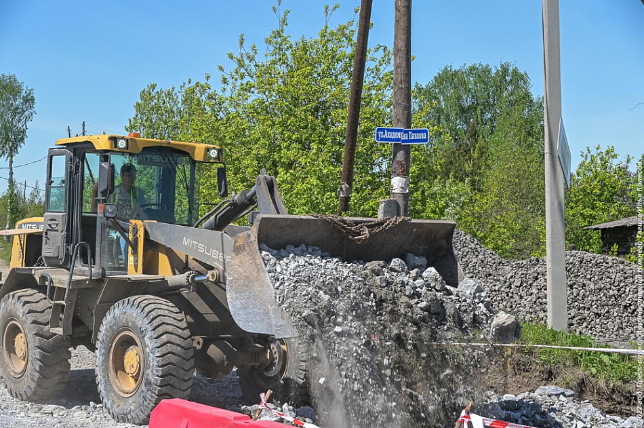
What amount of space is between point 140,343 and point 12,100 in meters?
47.1

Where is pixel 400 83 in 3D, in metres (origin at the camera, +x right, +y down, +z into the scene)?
(1.05, -1.73, 8.93)

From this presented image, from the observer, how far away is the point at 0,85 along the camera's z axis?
4762 cm

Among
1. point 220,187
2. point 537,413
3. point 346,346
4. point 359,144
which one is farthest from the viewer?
point 359,144

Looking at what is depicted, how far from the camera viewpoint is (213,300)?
691 centimetres

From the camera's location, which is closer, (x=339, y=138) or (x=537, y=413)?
(x=537, y=413)

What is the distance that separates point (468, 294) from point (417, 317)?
2.46ft

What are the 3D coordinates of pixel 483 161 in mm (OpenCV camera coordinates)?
(10556, -3422, 44125)

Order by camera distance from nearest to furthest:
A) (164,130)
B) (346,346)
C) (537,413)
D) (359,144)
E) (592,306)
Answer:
(346,346) → (537,413) → (592,306) → (359,144) → (164,130)

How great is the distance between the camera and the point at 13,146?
4747cm

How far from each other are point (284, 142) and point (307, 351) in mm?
12620

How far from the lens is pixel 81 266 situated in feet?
24.4

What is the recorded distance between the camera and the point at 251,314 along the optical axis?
5.66 m

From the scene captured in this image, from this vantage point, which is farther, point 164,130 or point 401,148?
point 164,130

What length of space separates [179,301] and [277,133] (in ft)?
39.2

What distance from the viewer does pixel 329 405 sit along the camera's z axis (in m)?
5.78

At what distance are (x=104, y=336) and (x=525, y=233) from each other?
16.9 m

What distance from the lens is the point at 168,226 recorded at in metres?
6.95

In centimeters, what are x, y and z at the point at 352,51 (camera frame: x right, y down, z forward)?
(91, -478, 1988)

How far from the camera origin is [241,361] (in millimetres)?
6652

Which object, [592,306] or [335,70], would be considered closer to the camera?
[592,306]

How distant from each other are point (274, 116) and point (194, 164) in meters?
11.1

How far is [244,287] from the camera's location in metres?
5.78
